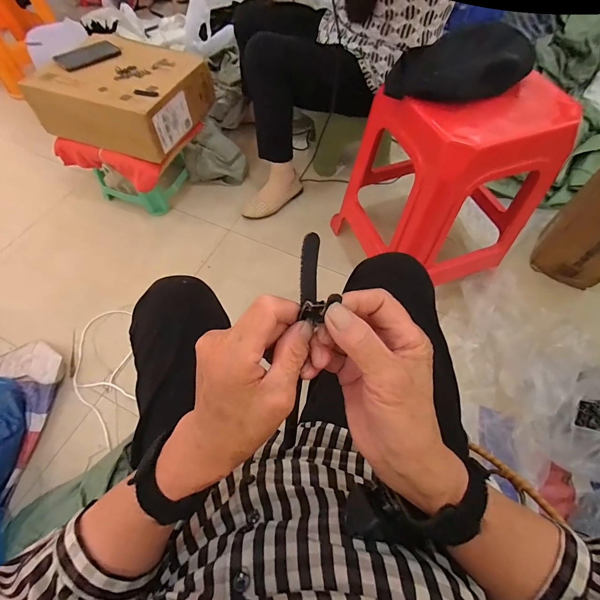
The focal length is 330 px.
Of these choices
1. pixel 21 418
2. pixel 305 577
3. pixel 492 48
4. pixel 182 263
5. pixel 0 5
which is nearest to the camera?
pixel 305 577

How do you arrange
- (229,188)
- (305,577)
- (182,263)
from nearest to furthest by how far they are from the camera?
1. (305,577)
2. (182,263)
3. (229,188)

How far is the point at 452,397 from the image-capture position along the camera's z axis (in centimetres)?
42.7

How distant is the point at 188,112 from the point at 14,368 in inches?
32.98

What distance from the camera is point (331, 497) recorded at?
300 millimetres

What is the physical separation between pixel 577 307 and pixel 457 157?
32.88 inches

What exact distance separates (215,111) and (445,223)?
101.8 cm

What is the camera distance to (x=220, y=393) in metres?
0.191

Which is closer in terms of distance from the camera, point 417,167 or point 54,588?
point 54,588

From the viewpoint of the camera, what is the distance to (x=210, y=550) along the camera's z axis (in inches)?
10.86

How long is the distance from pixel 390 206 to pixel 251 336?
40.55 inches

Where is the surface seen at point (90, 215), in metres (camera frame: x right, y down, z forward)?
(-0.700, -0.282, 1.112)

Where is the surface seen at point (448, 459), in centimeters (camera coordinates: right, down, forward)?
(9.5, 10.2, 21.3)

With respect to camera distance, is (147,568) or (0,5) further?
(0,5)

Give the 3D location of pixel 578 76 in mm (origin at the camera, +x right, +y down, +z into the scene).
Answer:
(1172, -940, 1400)

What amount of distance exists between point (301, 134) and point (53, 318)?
102.8 centimetres

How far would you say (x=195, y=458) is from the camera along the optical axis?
0.212m

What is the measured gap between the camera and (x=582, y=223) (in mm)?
865

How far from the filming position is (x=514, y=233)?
826 millimetres

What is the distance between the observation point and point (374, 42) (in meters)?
0.868

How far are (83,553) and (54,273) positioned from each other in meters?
0.988

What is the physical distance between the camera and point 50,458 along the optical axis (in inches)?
29.98

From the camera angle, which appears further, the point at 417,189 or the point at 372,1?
the point at 372,1
